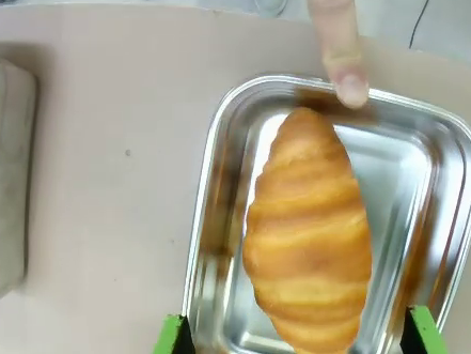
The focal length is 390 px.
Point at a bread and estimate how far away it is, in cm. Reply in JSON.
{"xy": [309, 235], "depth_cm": 17.5}
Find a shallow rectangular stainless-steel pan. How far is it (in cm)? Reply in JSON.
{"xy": [415, 153], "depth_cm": 21.0}
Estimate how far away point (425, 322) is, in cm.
11.7
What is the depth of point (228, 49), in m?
0.209
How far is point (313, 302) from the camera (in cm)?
18.3
